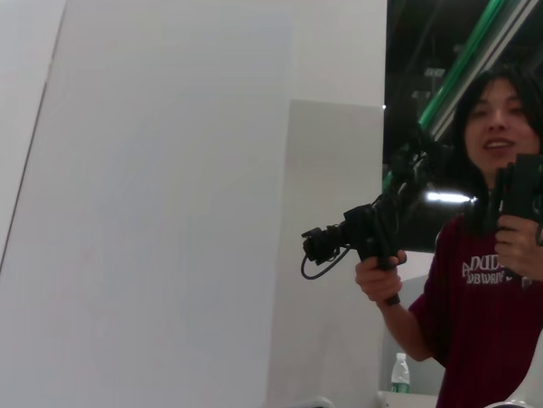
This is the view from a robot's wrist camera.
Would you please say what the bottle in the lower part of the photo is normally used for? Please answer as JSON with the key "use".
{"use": "holding a drink such as water"}
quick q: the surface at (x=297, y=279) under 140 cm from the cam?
No.
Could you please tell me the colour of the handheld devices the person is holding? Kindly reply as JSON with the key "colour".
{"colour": "black"}
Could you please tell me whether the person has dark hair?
Yes, the person has dark hair.
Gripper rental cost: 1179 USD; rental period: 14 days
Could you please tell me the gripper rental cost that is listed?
The gripper rental cost is 1179 USD.
